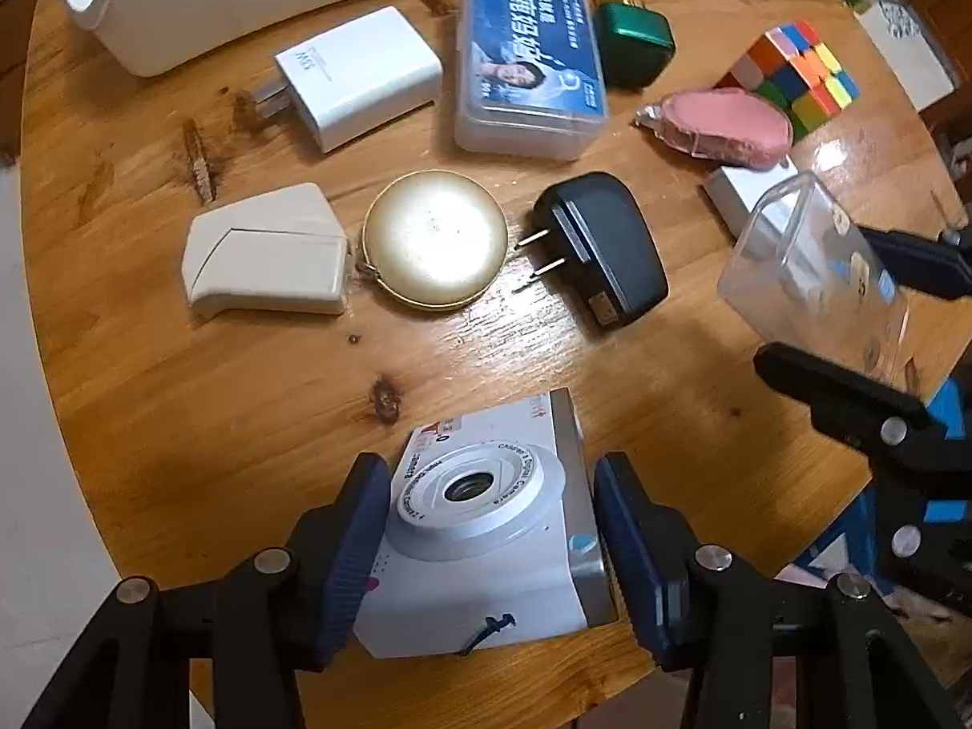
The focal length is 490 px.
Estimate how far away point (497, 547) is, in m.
0.096
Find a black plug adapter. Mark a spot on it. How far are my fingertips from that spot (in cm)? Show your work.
Where the fingertips would meet: at (488, 467), depth ≈ 13.1 cm
Black plug adapter: at (591, 223), depth ≈ 17.1 cm
Ahead = object depth − fingertip depth = 17.1 − 13.1 = 4.0 cm
Right of the fingertips ≈ 3.7 cm
Down from the fingertips ≈ -7.6 cm
Total distance = √(ahead² + right² + down²) = √(4.0² + 3.7² + (-7.6)²) = 9.4 cm
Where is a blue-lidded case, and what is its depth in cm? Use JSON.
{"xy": [529, 94], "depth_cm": 16.5}
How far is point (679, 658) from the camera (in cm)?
6.0
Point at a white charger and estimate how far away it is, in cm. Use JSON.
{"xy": [365, 72], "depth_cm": 16.0}
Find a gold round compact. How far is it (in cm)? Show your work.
Position in the image: (436, 235)
Edge pixels: (375, 200), (494, 279)
Span in the image = √((494 − 375)² + (279 − 200)²) = 143 px
True span ≈ 5.1 cm
Depth = focal length × true span / span in the image = 490 × 5.1 / 143 = 17.5 cm
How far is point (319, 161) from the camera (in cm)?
17.9
